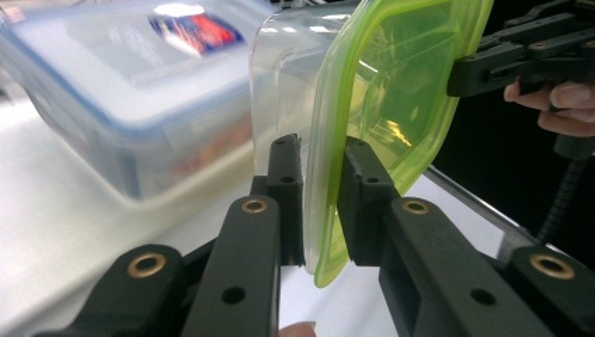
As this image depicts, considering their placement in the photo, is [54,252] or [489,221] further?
[489,221]

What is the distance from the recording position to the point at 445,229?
0.07 m

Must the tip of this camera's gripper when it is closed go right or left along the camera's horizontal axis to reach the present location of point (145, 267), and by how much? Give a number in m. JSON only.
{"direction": "left", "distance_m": 0.041}

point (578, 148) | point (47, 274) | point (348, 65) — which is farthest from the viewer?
point (47, 274)

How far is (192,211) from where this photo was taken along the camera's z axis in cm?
40.1

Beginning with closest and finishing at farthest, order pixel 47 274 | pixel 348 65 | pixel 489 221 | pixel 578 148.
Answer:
pixel 348 65 < pixel 578 148 < pixel 47 274 < pixel 489 221

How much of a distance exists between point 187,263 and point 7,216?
1.345 ft

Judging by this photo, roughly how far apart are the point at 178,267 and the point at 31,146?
0.49 meters

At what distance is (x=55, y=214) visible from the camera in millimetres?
356

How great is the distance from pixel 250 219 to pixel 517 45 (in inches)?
7.51

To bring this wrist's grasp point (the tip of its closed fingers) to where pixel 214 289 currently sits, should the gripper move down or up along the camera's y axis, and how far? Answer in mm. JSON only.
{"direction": "down", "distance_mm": 19}

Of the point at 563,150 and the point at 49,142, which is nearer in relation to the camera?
the point at 563,150

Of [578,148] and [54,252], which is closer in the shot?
[578,148]

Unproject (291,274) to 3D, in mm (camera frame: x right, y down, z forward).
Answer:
(-8, 138, 397)

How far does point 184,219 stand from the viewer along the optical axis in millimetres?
390

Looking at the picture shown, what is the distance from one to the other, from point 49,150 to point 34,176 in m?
0.05

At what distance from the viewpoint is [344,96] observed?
97mm

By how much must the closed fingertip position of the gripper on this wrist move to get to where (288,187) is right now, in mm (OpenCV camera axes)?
(-12, 3, -29)

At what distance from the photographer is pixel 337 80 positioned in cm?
9.5

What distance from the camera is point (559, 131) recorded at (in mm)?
227

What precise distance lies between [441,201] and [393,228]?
0.55 metres

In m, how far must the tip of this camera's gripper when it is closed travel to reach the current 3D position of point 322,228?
0.02

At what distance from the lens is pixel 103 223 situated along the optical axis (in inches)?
14.13

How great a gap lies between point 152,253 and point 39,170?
449mm

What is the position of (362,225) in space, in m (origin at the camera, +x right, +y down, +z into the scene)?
(0.018, 0.016, 0.086)

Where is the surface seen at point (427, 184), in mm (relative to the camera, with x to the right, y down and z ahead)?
(250, 31, 586)

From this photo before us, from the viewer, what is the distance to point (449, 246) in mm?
63
